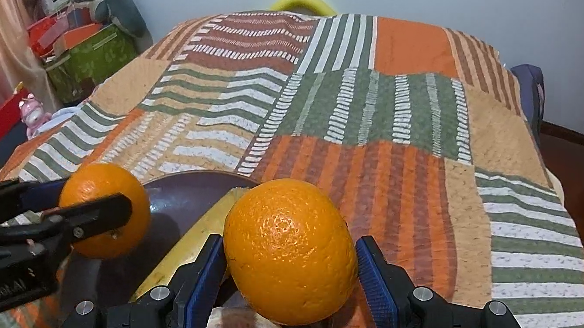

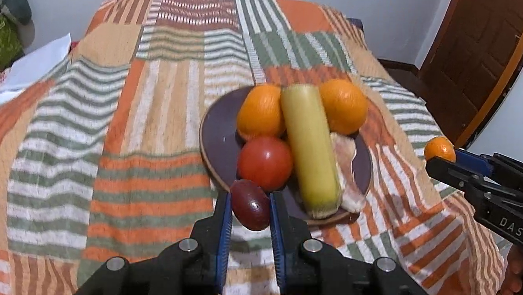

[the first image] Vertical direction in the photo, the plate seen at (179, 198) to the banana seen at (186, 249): down.
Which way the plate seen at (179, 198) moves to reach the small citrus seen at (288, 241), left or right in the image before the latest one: right.
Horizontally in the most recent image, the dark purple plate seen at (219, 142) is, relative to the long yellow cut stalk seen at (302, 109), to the left.
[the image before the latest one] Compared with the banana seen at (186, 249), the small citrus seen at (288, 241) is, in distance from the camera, closer.
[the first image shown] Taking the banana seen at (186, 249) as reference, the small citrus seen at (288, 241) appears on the right side in the photo.
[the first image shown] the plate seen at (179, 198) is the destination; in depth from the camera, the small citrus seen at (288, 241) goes farther
